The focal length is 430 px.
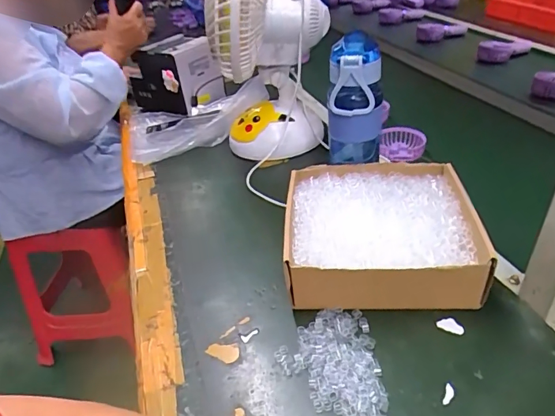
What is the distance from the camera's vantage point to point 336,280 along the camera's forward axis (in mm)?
442

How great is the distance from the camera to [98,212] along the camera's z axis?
1029 millimetres

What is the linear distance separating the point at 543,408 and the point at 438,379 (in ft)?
0.276

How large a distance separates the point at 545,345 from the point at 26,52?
925mm

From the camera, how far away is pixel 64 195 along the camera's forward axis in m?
0.987

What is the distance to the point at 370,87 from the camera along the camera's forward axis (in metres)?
0.559

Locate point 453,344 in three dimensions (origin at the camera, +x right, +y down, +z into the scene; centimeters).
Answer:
(17.4, 13.5, 42.9)

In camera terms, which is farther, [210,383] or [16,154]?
[16,154]

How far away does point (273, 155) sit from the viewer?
29.10 inches

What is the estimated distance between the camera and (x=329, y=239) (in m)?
0.488

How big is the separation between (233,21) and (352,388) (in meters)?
0.482

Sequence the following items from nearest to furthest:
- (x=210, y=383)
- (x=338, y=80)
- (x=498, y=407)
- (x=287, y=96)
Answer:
(x=498, y=407) < (x=210, y=383) < (x=338, y=80) < (x=287, y=96)

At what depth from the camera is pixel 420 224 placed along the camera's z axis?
0.494 m

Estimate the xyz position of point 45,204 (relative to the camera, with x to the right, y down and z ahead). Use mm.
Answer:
(-531, -9, 993)

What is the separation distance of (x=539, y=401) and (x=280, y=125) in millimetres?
534

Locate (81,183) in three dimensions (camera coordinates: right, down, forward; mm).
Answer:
(-457, -57, 1012)

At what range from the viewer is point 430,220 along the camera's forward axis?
0.499 metres

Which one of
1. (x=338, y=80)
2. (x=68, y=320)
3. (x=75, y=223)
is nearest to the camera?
(x=338, y=80)

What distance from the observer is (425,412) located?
376 millimetres

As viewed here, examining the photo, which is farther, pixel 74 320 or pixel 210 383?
pixel 74 320

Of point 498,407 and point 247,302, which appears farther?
point 247,302

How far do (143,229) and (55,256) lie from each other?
748mm

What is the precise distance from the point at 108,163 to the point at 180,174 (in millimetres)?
372
